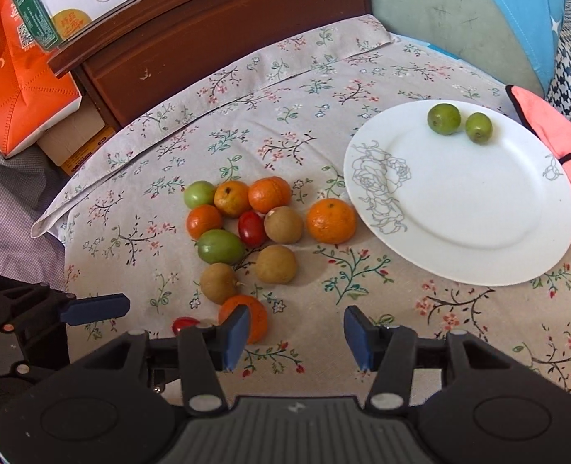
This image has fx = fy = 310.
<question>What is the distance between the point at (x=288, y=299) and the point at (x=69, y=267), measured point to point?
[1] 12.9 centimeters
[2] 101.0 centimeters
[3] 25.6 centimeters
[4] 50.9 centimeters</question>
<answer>3</answer>
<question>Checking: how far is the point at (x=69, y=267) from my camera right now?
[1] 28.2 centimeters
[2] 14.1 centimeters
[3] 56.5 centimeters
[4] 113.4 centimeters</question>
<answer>1</answer>
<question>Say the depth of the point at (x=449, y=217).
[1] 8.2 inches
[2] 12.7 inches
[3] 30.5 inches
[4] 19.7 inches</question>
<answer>1</answer>
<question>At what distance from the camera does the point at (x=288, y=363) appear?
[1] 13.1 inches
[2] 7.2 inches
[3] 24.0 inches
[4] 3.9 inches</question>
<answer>2</answer>
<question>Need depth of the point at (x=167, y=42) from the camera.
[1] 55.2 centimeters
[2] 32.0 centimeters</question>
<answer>2</answer>
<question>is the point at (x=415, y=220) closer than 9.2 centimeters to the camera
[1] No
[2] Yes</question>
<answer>1</answer>
